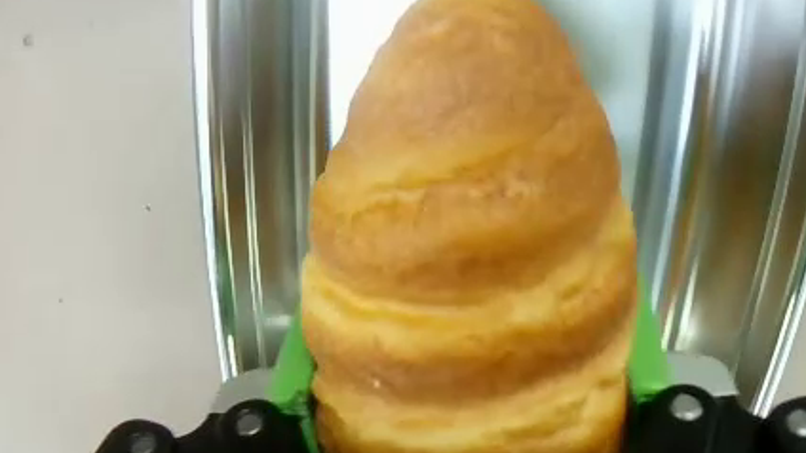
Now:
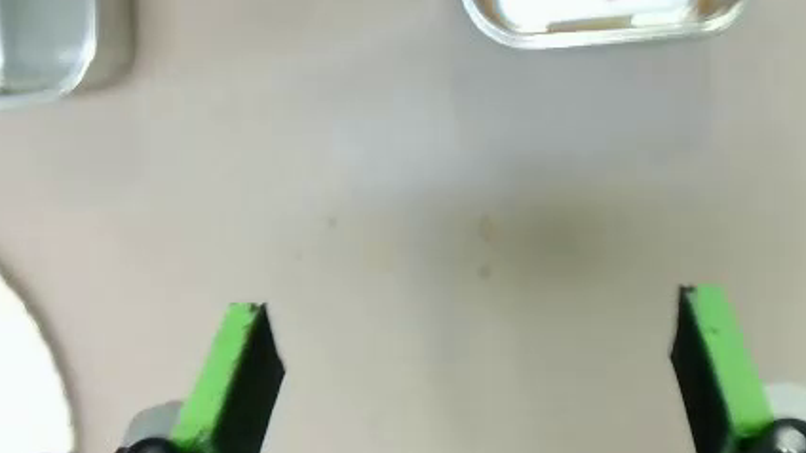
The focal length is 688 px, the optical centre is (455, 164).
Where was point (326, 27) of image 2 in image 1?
[91, 361]
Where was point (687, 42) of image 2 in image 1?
out of view
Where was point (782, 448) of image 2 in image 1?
on the gripper
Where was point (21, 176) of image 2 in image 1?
out of view
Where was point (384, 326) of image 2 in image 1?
out of view
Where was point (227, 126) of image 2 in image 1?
out of view
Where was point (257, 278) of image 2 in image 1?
out of view
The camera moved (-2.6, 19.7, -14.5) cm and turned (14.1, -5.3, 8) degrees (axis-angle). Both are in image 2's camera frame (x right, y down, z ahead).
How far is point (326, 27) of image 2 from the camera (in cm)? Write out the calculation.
Same point in image 1: (91, 361)
Lens distortion: too large to triangulate
Estimated depth ≈ 33.3 cm
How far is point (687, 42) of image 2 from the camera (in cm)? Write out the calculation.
Same point in image 1: out of view, so can't triangulate
Estimated depth ≈ 32.2 cm
